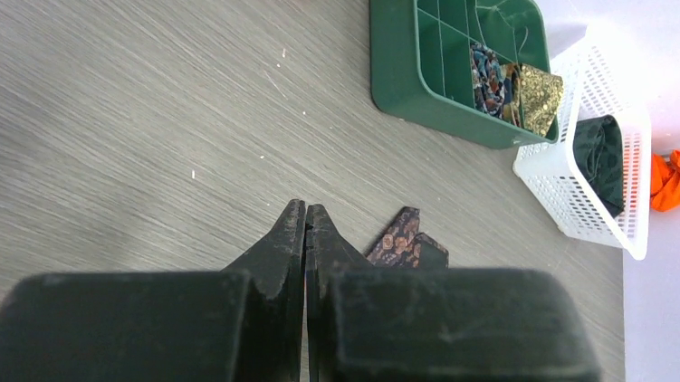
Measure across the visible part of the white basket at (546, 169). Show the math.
Physical span ≈ 36.0 cm
Opposite edges: (578, 238), (591, 29)
Span in pixels = sqrt((591 - 578)^2 + (238 - 29)^2) = 209 px
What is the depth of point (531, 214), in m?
0.636
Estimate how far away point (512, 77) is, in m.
0.543
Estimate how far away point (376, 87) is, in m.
0.464
